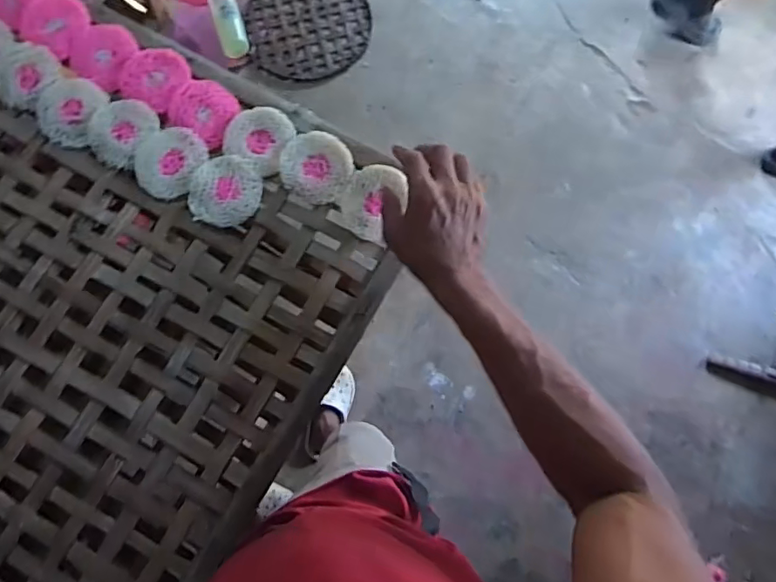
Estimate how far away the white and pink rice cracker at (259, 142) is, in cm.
60.3
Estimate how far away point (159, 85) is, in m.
0.618
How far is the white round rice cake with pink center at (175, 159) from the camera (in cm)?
60.1
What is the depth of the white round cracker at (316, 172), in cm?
60.3
